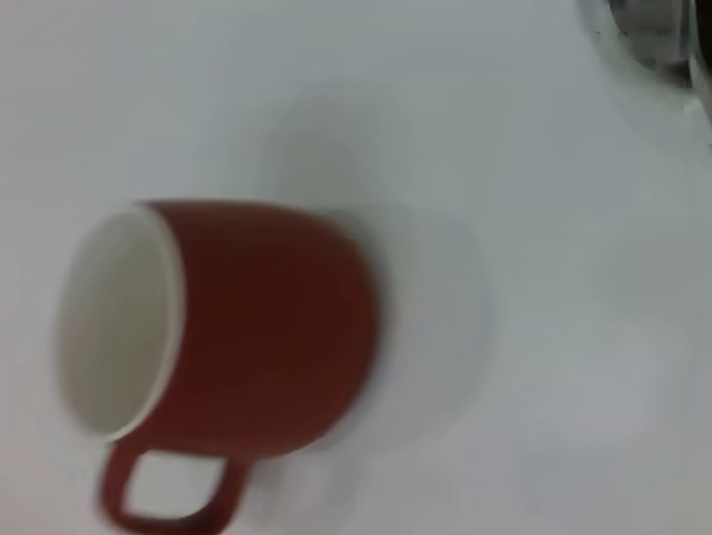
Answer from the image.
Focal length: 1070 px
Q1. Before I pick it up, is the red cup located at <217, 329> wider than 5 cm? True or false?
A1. true

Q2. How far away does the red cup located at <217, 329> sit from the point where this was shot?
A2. 33.7 cm or so.

